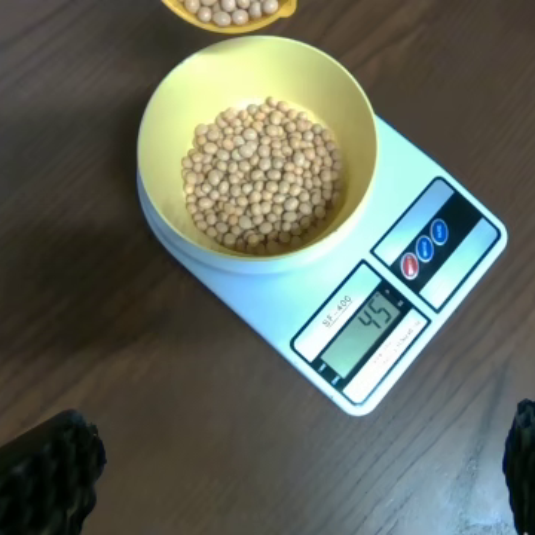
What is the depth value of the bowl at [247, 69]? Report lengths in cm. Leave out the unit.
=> 27.0
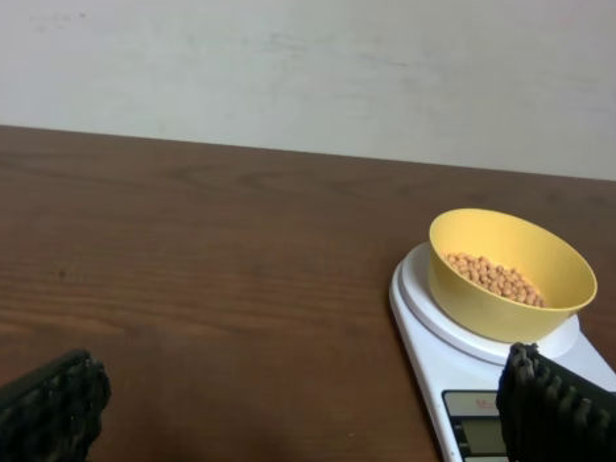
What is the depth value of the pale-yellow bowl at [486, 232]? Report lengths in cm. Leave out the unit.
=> 36.5
